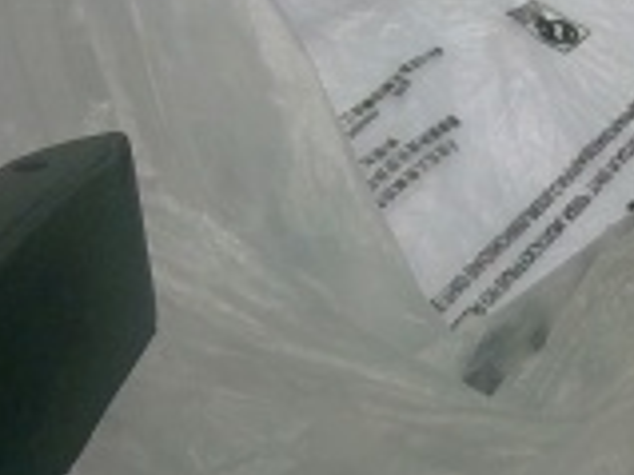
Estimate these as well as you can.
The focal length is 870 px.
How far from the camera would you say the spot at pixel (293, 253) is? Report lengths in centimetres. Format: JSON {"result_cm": 13.4}
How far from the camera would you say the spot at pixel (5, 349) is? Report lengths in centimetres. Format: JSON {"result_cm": 7.4}
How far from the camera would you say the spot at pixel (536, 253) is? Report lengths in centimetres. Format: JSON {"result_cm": 18.3}
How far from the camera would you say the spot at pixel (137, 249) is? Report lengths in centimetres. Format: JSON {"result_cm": 9.4}
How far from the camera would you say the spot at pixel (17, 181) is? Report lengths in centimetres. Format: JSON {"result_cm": 8.5}
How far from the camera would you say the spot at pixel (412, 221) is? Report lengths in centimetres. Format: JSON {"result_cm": 18.9}
